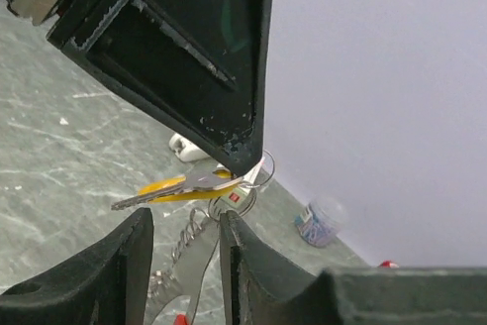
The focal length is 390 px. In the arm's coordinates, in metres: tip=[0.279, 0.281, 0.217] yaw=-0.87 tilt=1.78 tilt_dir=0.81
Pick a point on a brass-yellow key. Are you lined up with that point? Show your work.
Brass-yellow key: pixel (195, 182)
Where the gripper would land if it went straight down: below the image
Gap right in the image ≈ -0.001 m
Gap up in the image ≈ 0.015 m
Image right, in the arm's axes = (cos(yaw), sin(yaw)) = (cos(-0.87), sin(-0.87)) = (0.645, -0.764)
Image up, in the arm's axes = (-sin(yaw), cos(yaw)) = (0.764, 0.645)
Move = gap right × image right + gap up × image up = -0.001 × (0.645, -0.764) + 0.015 × (0.764, 0.645) = (0.011, 0.010) m
Goal = tip + move = (0.279, 0.281) + (0.011, 0.010) = (0.290, 0.291) m
Length of the move = √(0.011² + 0.010²) = 0.015 m
Lined up (within 0.02 m)? 0.015 < 0.02, so yes
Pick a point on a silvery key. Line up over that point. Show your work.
Silvery key: pixel (165, 194)
Where the gripper would land if it went straight down: below the image
Gap right in the image ≈ -0.008 m
Gap up in the image ≈ 0.015 m
Image right, in the arm's axes = (cos(yaw), sin(yaw)) = (cos(-0.87), sin(-0.87)) = (0.645, -0.764)
Image up, in the arm's axes = (-sin(yaw), cos(yaw)) = (0.764, 0.645)
Move = gap right × image right + gap up × image up = -0.008 × (0.645, -0.764) + 0.015 × (0.764, 0.645) = (0.006, 0.016) m
Goal = tip + move = (0.279, 0.281) + (0.006, 0.016) = (0.285, 0.297) m
Length of the move = √(0.006² + 0.016²) = 0.017 m
Lined up before the move (within 0.02 m)? 0.017 < 0.02, so yes
